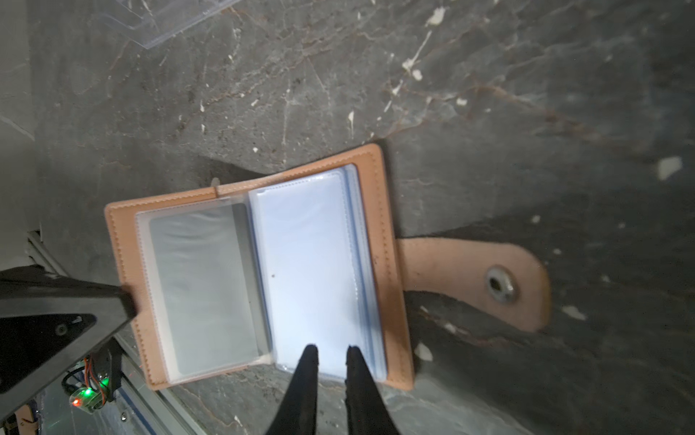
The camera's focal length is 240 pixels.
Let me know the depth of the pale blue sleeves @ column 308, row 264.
123 mm, roughly.
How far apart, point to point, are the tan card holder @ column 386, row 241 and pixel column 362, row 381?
Best guess: 51 mm.
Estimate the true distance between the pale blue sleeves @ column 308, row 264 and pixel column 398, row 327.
Roughly 50 mm.
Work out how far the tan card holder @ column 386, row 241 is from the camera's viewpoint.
The tan card holder @ column 386, row 241 sits about 107 mm away.
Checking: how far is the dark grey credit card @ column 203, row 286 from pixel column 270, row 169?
Roughly 72 mm in a straight line.
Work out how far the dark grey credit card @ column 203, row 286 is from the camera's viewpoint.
About 134 mm.
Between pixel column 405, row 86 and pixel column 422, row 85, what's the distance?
Somewhere around 7 mm.
